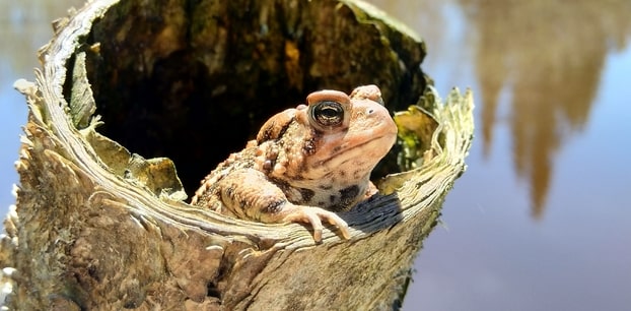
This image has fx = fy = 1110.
Along the camera's viewing axis, the american toad at column 306, row 163 is 301 mm out.
In camera coordinates, pixel column 61, row 206 has a depth of 293 mm.
In this image, the depth of pixel column 195, row 237 is roughly 264 mm.
The picture puts pixel column 148, row 234 at a depth of 268 mm.
In camera coordinates, pixel column 53, row 261 has a depth of 297 mm.
